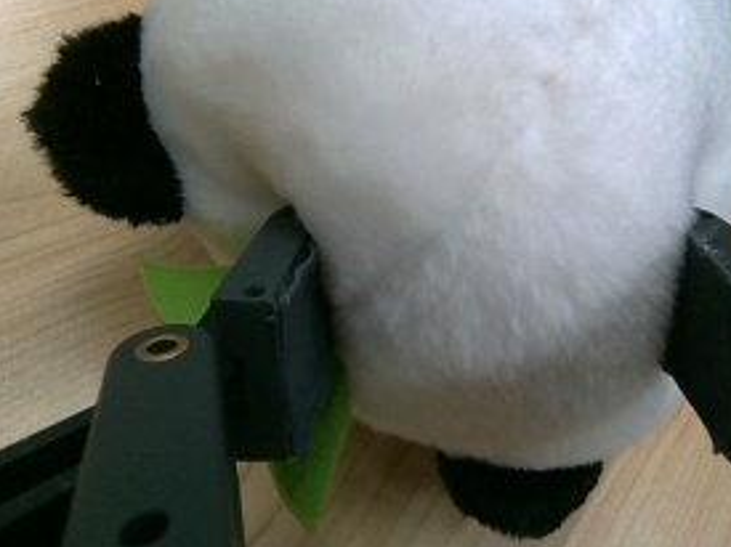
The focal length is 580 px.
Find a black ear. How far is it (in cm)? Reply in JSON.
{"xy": [99, 147], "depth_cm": 10.8}
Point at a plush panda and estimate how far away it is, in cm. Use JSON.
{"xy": [498, 86], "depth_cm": 8.3}
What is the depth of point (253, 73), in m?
0.087
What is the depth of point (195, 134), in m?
0.102
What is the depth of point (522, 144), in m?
0.084
